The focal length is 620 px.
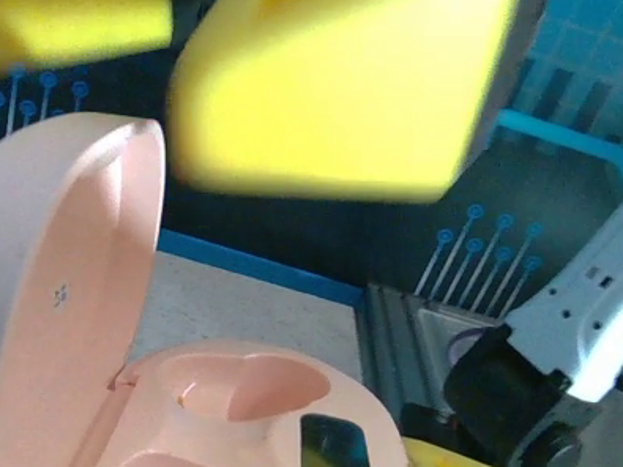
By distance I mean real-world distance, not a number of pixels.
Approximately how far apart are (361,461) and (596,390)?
37.2 centimetres

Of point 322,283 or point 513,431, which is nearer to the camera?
point 513,431

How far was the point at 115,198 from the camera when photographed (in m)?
0.08

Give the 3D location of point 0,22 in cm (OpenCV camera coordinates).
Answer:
(-4.3, -2.9, 8.1)

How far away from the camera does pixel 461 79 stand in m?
0.07

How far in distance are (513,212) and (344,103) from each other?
69.3 centimetres

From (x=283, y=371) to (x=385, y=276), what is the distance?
2.200ft

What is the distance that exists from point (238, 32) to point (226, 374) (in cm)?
5.2

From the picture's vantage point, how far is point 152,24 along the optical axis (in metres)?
0.12

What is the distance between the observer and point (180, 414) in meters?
0.07

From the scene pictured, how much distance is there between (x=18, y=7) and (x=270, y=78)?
4.7cm

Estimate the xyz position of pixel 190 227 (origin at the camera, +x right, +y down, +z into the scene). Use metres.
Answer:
(-0.146, -0.007, 0.727)

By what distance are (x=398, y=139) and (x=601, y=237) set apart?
1.204 feet

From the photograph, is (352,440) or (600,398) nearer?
(352,440)

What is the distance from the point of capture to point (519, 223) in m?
0.73

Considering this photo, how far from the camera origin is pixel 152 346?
0.52 metres

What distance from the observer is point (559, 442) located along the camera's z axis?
0.39m

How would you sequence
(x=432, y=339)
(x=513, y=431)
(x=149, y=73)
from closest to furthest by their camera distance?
(x=513, y=431)
(x=149, y=73)
(x=432, y=339)

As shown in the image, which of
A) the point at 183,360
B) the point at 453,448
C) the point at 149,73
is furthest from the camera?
the point at 149,73

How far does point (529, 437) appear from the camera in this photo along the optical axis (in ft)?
1.27

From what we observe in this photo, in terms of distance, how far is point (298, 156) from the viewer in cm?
6.8

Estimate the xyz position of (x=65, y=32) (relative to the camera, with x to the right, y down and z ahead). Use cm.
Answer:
(-3.9, -3.2, 9.4)

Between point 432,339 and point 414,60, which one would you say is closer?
point 414,60
